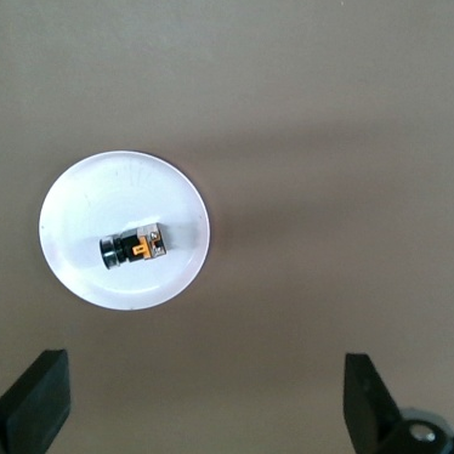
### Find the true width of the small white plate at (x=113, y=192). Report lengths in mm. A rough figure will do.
186 millimeters

